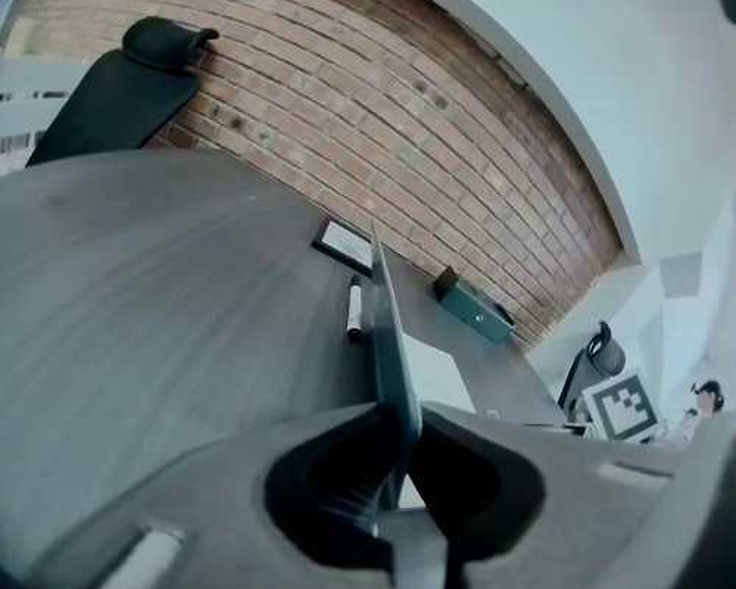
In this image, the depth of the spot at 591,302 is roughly 73.9 cm.
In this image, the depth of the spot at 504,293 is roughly 77.7 cm.
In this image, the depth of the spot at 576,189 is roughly 55.4 cm.
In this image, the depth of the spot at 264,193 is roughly 46.4 cm.
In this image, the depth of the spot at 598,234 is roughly 63.0 cm.
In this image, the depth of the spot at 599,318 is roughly 67.5 cm.
